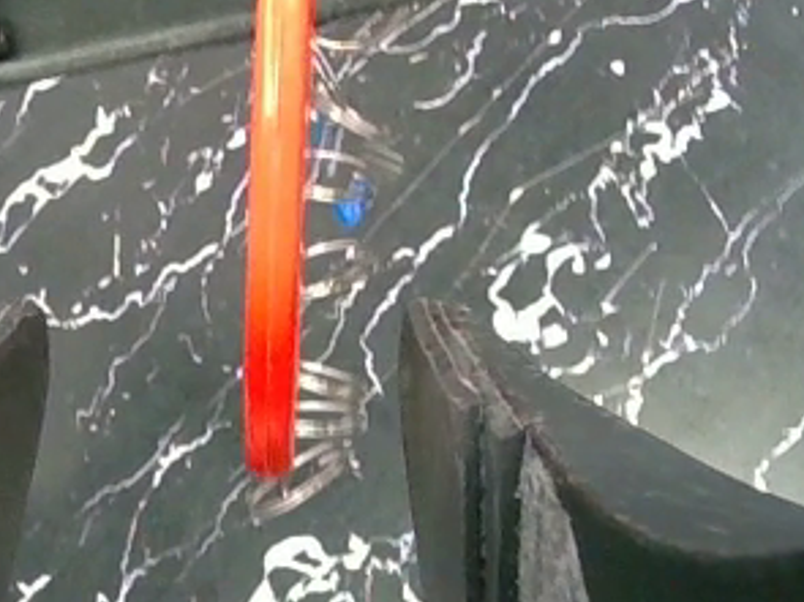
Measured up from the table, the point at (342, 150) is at 0 millimeters.
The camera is 357 millimeters above the table.
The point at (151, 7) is 225 millimeters above the table.
